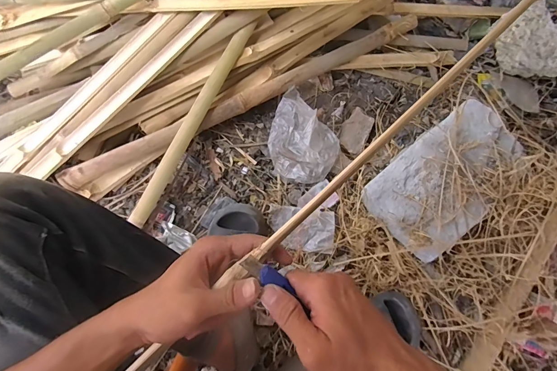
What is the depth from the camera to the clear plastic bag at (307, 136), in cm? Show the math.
Edge pixels: (293, 87), (293, 182)
True size across the line of sight: about 22.6 cm
Size in pixels = 182 - 87 = 95 px
Focal length: about 320 px
Distance from the camera = focal length * true size / size in pixels = 320 * 22.6 / 95 = 76.1 cm
